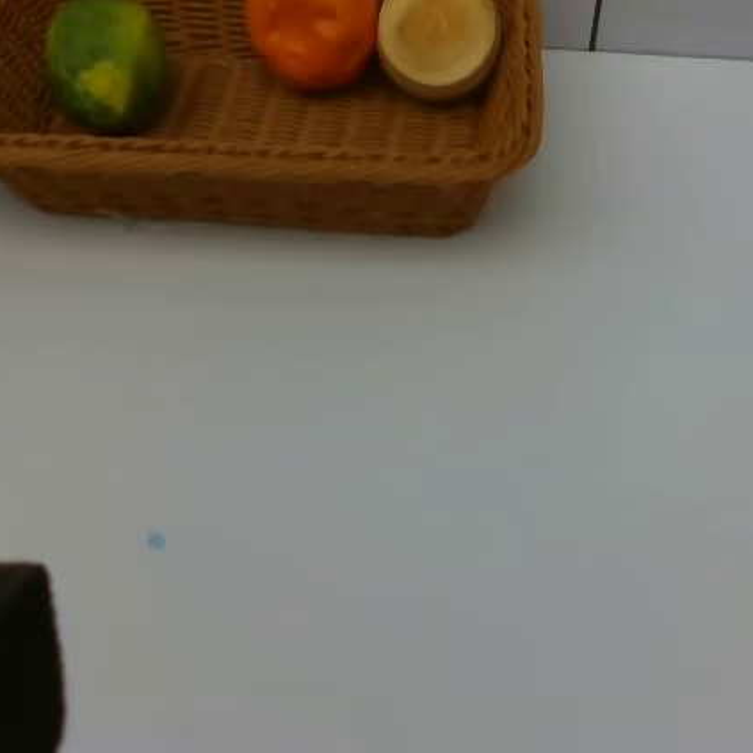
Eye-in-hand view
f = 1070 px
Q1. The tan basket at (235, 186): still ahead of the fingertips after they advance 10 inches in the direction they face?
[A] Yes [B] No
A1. A

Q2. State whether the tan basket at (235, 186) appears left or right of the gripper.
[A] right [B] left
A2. B

